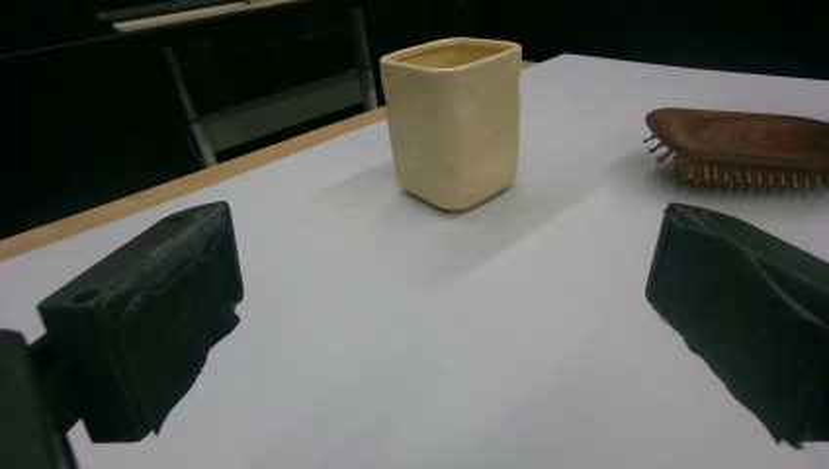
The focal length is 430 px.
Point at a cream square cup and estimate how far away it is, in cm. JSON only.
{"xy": [450, 122], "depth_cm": 28.1}
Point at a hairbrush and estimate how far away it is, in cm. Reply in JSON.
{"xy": [749, 147], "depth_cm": 30.9}
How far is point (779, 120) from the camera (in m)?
0.329
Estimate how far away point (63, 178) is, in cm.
144.6
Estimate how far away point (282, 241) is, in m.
0.324
